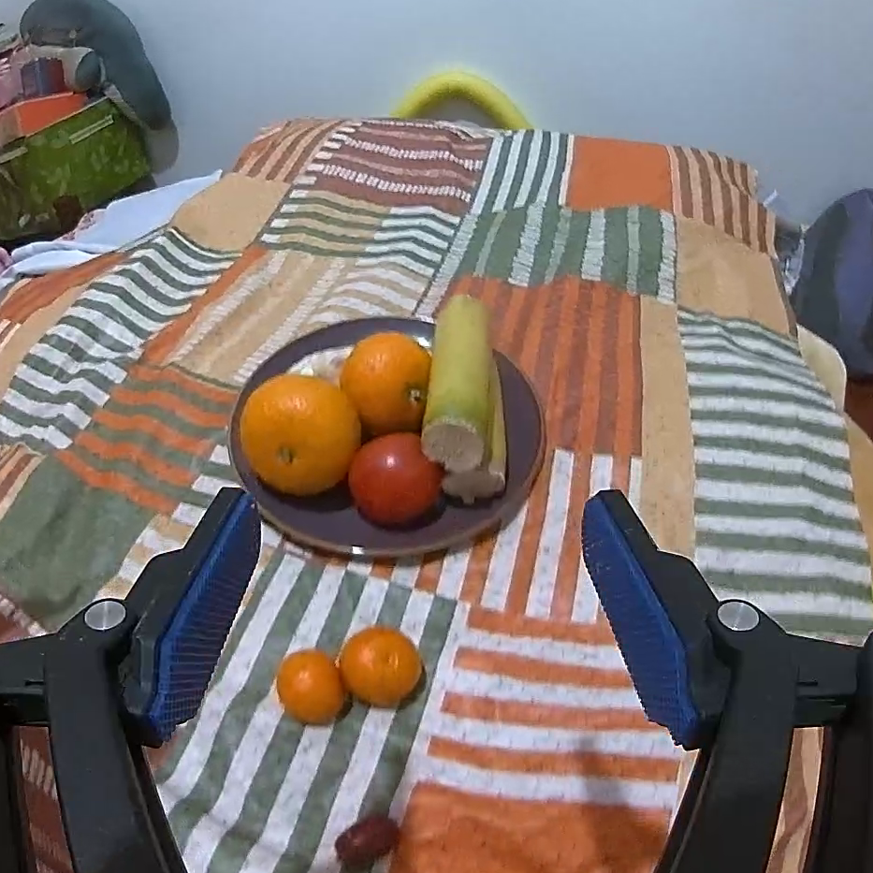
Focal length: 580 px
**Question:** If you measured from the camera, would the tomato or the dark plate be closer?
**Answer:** the tomato

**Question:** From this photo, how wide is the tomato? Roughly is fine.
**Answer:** 2 inches

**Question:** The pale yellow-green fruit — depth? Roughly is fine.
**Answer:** 12 inches

